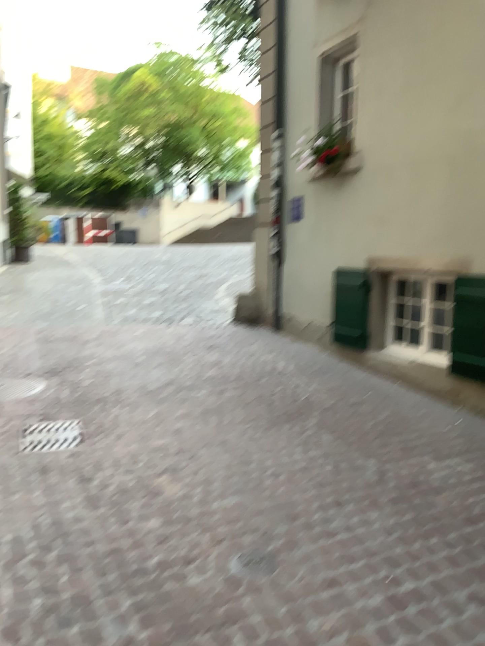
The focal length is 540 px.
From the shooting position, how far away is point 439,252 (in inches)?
182

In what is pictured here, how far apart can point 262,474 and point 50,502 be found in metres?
1.20

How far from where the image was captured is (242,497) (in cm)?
298

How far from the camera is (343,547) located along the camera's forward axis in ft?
8.30

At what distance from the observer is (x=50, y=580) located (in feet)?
7.35

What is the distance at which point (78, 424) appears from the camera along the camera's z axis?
4.01 metres

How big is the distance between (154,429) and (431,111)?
343cm

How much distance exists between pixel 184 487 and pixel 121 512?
416 millimetres

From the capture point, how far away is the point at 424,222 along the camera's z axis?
186 inches

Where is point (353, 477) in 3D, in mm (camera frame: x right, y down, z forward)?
(660, 935, 3248)

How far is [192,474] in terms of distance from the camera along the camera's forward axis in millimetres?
3240

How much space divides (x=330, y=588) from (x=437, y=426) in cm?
211

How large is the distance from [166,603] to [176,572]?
0.62ft

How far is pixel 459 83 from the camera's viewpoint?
4254mm

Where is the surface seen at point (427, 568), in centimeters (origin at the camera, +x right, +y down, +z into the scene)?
(81, 109, 239)

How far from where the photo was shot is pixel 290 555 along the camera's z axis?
247 cm

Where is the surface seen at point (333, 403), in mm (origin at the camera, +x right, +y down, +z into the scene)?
(756, 695, 4555)
